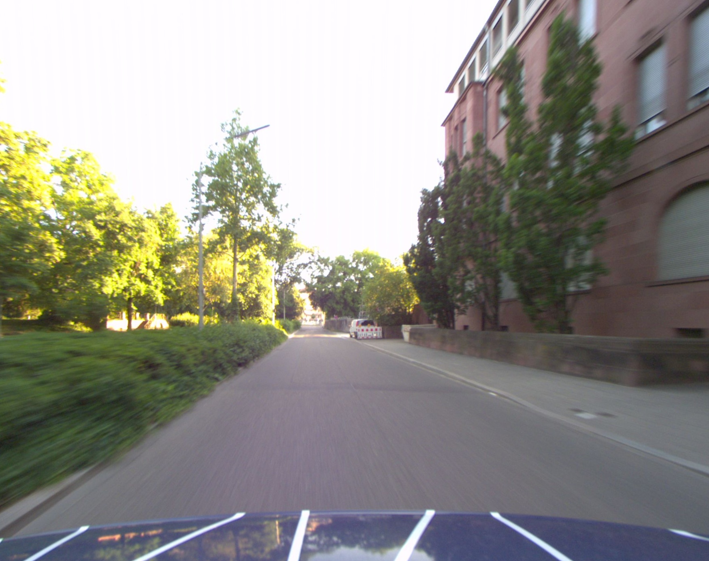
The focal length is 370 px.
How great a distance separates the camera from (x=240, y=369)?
453 inches

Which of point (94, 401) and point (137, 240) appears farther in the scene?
point (137, 240)

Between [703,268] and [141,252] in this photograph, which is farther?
[141,252]

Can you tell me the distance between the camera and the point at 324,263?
237 feet

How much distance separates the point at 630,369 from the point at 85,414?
33.6 feet

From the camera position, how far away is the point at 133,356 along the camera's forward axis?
6.43 metres

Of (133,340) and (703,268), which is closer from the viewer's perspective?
(133,340)

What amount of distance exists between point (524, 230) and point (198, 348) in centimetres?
992

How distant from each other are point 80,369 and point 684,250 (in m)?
14.5

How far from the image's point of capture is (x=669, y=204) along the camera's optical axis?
11736 millimetres

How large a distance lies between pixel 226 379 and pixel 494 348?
9.88 m

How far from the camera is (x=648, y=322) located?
11798 mm

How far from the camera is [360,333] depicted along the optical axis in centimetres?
3340

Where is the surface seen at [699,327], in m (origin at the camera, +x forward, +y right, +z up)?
(10.43, 8.48, -1.28)

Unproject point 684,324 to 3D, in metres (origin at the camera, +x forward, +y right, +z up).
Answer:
(10.79, 8.43, -1.24)

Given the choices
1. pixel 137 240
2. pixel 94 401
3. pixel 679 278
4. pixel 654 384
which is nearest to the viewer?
pixel 94 401

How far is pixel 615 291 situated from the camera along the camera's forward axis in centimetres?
1311

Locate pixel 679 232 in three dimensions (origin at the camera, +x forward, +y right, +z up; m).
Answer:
(11.56, 8.64, 1.19)

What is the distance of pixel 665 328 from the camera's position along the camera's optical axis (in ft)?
37.0

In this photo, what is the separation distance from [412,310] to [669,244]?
23188 mm

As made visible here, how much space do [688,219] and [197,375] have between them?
13263 millimetres

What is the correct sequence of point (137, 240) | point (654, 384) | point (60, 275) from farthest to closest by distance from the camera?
point (60, 275), point (137, 240), point (654, 384)

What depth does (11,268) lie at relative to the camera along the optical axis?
13.4 m
